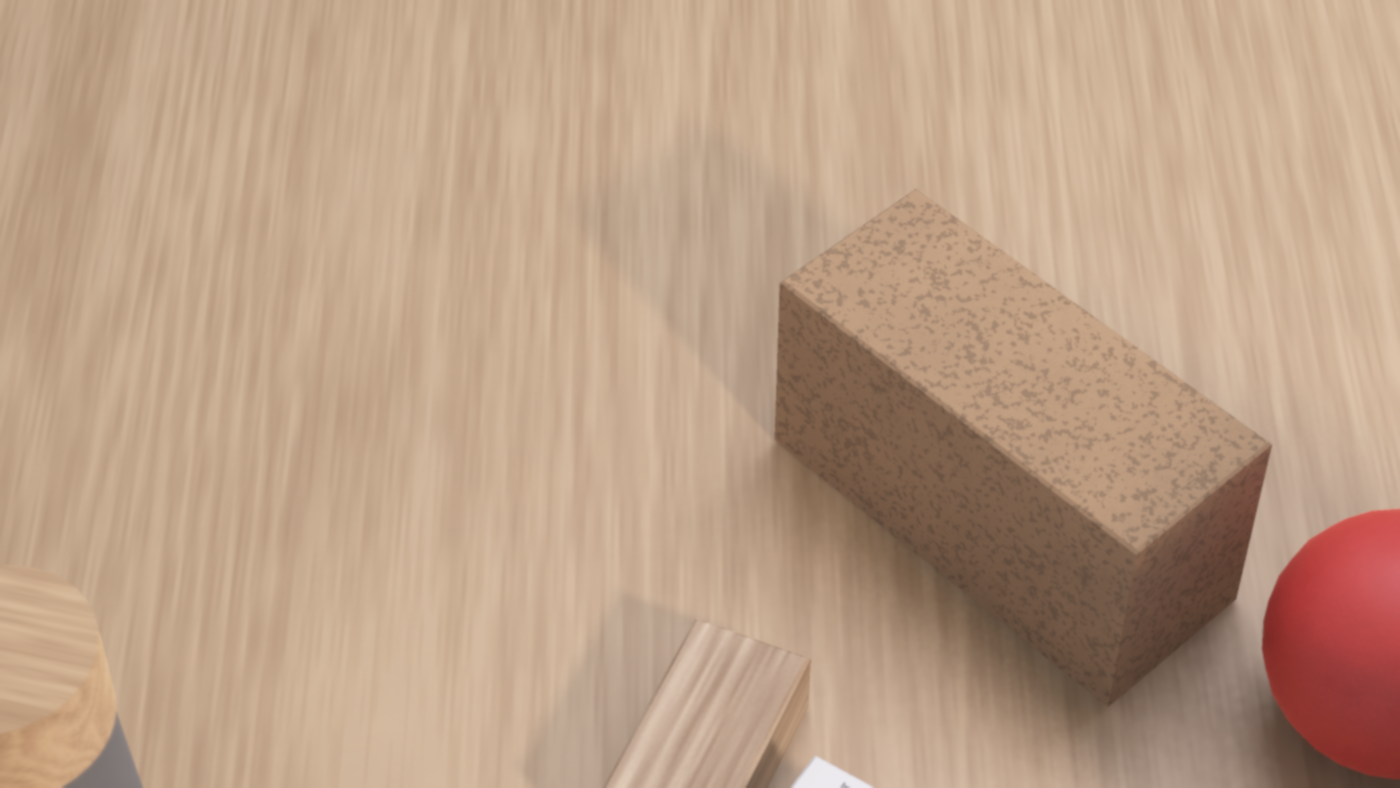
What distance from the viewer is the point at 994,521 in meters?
0.679

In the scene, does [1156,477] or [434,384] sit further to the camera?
[434,384]

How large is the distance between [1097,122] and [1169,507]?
19.7cm

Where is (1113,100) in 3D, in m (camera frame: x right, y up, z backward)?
(0.117, 0.083, -0.824)

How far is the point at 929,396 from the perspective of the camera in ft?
2.204

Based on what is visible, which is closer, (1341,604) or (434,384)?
(1341,604)

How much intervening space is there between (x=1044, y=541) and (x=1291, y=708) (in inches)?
2.63

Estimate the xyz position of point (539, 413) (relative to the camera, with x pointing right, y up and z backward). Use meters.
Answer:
(-0.041, -0.005, -0.746)

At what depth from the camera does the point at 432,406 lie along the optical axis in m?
0.748

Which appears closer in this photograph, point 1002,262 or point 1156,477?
point 1156,477

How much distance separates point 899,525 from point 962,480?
0.038 m

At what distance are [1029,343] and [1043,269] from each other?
0.102m

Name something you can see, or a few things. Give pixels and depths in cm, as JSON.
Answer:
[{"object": "box", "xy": [1016, 443], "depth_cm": 66.1}]

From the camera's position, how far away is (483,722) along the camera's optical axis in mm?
683

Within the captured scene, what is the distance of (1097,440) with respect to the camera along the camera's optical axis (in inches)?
26.07

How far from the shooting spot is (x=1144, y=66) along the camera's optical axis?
833mm

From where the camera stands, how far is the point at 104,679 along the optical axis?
1.368 feet

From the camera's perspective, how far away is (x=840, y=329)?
2.250 feet
